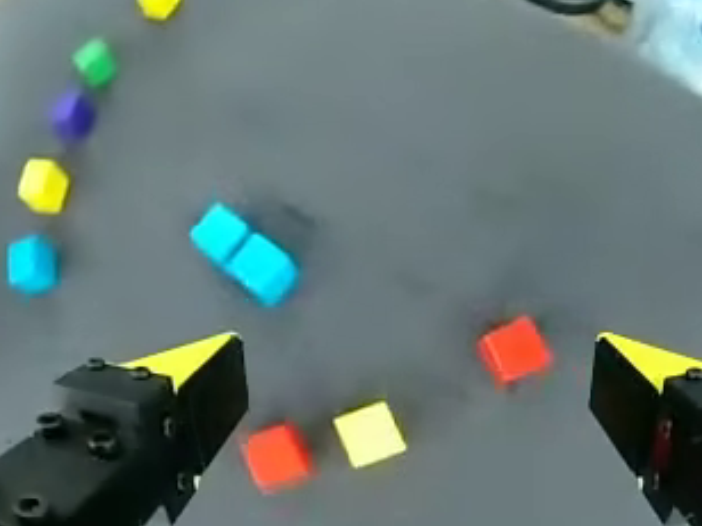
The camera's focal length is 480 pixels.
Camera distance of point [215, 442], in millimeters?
100

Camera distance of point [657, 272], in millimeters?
298

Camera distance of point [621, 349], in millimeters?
92

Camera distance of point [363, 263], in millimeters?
323

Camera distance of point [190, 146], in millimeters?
368

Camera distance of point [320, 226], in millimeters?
335

